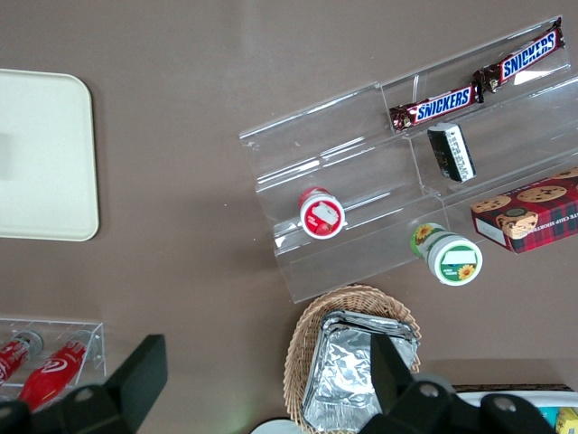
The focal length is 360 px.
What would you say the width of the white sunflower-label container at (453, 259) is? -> 4.7 cm.
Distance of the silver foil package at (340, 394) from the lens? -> 56.5 cm.
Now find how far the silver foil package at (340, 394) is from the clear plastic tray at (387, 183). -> 34.3 cm.
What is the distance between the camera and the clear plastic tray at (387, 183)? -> 57.6 cm.
